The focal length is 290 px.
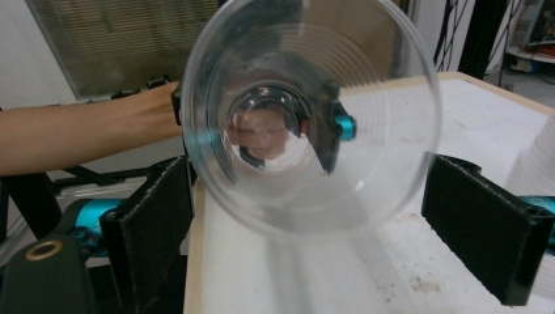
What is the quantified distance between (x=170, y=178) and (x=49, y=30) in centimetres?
253.4

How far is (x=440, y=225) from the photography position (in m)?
0.090

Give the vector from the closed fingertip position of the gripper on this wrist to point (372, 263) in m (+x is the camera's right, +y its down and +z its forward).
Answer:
(0.073, 0.085, 0.131)

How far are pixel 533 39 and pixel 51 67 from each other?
3.410m

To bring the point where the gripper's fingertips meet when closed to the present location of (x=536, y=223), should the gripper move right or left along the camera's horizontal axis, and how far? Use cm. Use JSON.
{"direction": "right", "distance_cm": 4.6}

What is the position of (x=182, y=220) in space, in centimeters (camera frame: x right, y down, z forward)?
(-3.0, 2.0, 9.1)

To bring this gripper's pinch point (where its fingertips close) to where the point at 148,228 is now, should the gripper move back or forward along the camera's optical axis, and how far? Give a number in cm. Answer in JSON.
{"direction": "back", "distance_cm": 4.2}

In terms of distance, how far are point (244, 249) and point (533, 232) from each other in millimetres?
237

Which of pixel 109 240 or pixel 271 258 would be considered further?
pixel 271 258

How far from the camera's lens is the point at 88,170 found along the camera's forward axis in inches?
61.69

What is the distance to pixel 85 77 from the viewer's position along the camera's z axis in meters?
2.126

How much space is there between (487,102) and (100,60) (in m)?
2.393

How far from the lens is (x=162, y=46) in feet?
6.945

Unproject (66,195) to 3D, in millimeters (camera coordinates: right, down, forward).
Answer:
(-1122, 208, 1502)

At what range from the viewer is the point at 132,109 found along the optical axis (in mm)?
341

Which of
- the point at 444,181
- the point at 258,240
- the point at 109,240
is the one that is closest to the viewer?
the point at 109,240

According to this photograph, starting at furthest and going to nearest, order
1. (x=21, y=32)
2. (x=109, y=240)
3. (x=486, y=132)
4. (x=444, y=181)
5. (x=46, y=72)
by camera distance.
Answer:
(x=46, y=72), (x=21, y=32), (x=486, y=132), (x=444, y=181), (x=109, y=240)

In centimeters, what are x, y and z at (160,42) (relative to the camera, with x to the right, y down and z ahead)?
(-86.5, -84.6, 209.9)

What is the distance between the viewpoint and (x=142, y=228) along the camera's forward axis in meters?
0.067

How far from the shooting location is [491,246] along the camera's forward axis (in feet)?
0.229

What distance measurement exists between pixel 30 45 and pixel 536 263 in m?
2.721

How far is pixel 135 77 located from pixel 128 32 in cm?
33.6

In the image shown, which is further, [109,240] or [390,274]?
[390,274]

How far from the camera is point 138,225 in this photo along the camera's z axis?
6.5 centimetres

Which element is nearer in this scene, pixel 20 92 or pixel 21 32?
pixel 21 32

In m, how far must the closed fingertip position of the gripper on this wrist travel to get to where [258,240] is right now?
0.183

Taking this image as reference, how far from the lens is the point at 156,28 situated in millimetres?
2044
